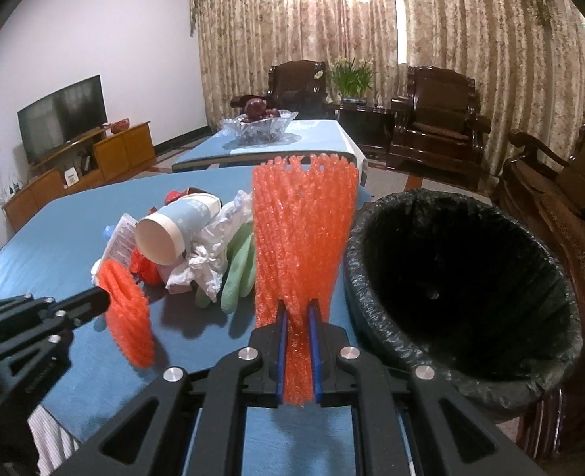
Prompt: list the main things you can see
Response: gripper, orange items, pile of rubbish, black bin, tables, chairs, curtains, tv, plant

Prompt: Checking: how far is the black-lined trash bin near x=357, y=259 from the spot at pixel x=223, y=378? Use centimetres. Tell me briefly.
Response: I get 19.7 centimetres.

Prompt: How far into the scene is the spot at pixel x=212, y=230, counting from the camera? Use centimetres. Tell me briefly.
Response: Close to 22.6 centimetres.

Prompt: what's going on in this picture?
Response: a black robot gripper is holding an orange patterned item over a blue table with a pile of mixed items and a big round black container, in a room with dark chairs, curtains and a tv.

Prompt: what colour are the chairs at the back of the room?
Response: dark brown

